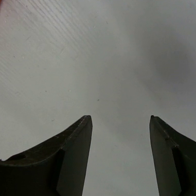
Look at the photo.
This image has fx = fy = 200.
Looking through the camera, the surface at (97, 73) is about 0.228 m away.
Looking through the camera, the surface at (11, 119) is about 0.276 m away.
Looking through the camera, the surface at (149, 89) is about 0.230 m away.
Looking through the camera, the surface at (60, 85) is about 0.241 m away.
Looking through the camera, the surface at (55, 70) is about 0.233 m away.
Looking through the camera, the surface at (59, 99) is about 0.252 m away.
